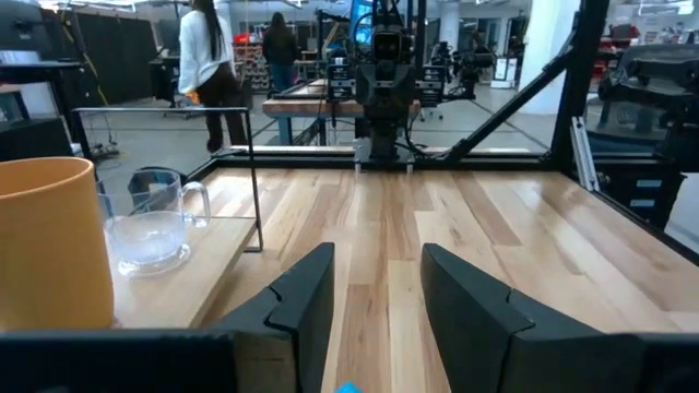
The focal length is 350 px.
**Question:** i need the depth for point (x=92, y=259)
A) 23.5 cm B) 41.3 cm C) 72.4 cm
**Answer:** A)

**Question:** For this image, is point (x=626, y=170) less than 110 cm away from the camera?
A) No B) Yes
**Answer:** B)

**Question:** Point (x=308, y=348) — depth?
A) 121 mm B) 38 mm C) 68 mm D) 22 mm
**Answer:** C)

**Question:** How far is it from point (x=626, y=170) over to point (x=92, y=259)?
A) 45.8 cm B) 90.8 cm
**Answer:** B)

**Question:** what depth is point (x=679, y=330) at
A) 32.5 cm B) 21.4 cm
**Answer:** A)

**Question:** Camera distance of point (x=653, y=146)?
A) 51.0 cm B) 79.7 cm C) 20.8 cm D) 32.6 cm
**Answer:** B)

